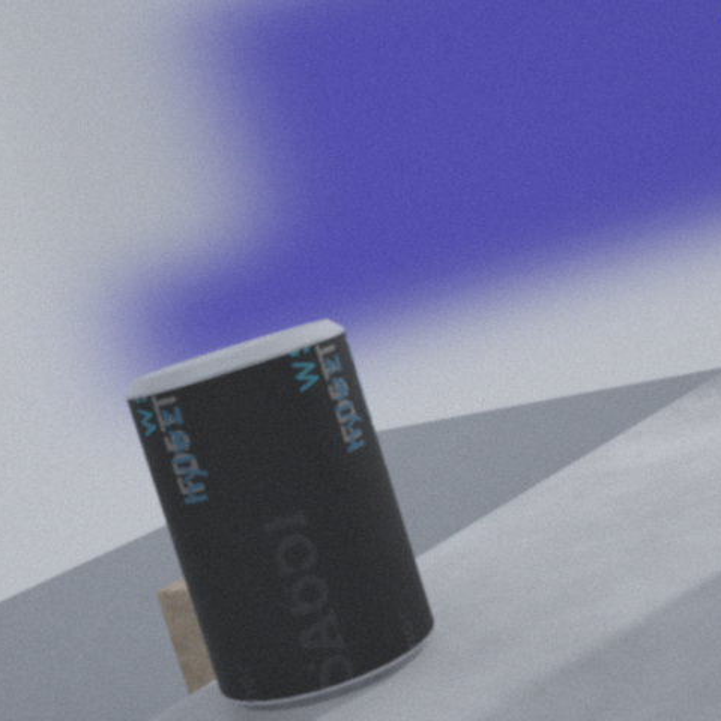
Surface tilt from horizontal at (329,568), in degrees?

90°

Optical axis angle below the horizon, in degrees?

4°

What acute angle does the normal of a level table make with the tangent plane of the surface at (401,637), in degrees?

0°

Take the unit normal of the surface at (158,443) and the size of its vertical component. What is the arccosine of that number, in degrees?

90°

